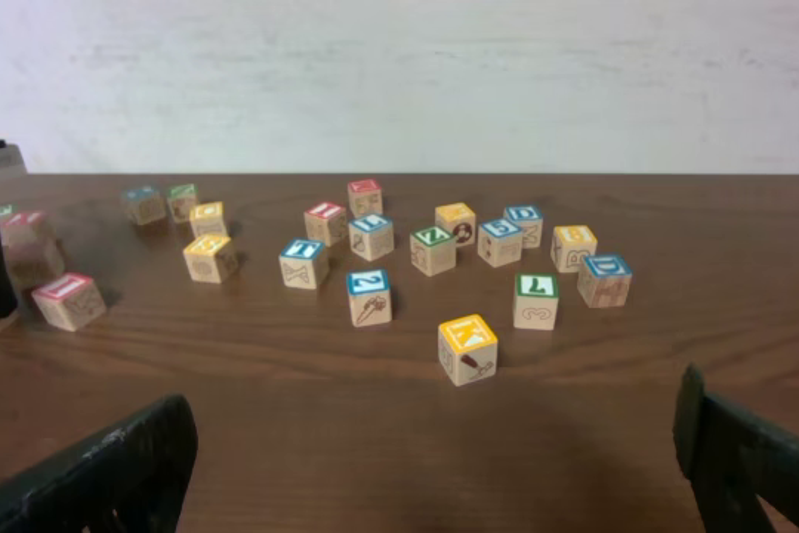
Prompt: For the block at [466, 335], the stationary target, which direction must the cube at [604, 282] be moved horizontally in the image?
Response: left

Prompt: Can you confirm whether the cube at [604, 282] is narrower than 0.06 metres? True or false?
Response: true

